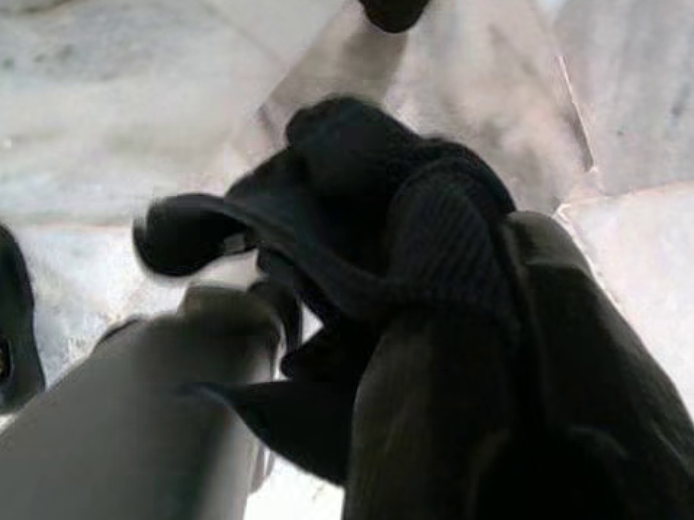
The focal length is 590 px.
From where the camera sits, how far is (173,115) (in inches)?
23.50

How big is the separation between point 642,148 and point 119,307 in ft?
1.901

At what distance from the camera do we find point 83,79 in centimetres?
58.9

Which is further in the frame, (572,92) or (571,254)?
(572,92)

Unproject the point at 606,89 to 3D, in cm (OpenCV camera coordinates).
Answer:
(28.1, -18.5, 62.2)

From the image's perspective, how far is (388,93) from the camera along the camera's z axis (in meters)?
0.607

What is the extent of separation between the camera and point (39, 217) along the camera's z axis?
598mm

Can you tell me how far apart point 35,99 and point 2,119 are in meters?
0.037

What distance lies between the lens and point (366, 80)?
60.5 cm

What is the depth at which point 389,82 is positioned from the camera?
1.989 feet

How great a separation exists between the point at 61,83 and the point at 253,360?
1.504 ft

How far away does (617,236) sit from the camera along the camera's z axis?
2.089 feet

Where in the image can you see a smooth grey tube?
(112, 469)

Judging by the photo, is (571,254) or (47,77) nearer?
(571,254)

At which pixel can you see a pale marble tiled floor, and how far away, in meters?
(677, 79), 0.626 meters

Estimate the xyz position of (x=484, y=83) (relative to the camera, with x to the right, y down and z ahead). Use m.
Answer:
(0.145, -0.185, 0.613)

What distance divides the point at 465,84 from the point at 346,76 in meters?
0.125

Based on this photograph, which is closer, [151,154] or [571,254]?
[571,254]

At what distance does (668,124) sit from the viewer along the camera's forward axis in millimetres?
630
